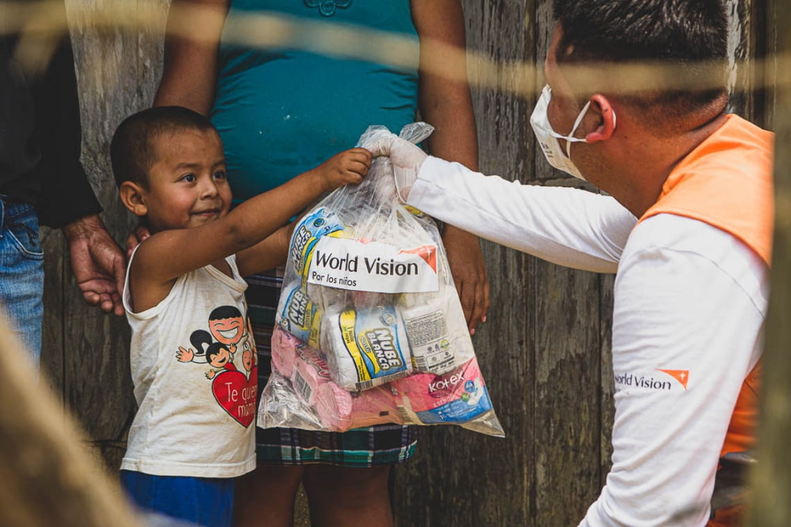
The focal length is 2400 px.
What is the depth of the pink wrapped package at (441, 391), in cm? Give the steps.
Endpoints: (396, 406), (484, 380)
True size ~ 12.2 cm
Size in pixels = sqrt((484 - 396)**2 + (406 - 380)**2) = 92 px
Depth = focal length * true size / size in pixels = 2400 * 12.2 / 92 = 318.3 cm
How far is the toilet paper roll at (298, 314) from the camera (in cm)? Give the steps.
Endpoints: (283, 288), (319, 347)
True size ~ 9.3 cm
Size in pixels = sqrt((319 - 283)**2 + (347 - 288)**2) = 69 px
Depth = focal length * true size / size in pixels = 2400 * 9.3 / 69 = 323.5 cm
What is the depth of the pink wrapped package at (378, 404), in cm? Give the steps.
Endpoints: (350, 418), (402, 418)
True size ~ 7.0 cm
Size in pixels = 402 - 350 = 52 px
Depth = focal length * true size / size in pixels = 2400 * 7.0 / 52 = 323.1 cm
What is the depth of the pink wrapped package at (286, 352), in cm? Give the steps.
Endpoints: (288, 333), (279, 374)
True size ~ 5.7 cm
Size in pixels = sqrt((288 - 279)**2 + (374 - 333)**2) = 42 px
Depth = focal length * true size / size in pixels = 2400 * 5.7 / 42 = 325.7 cm
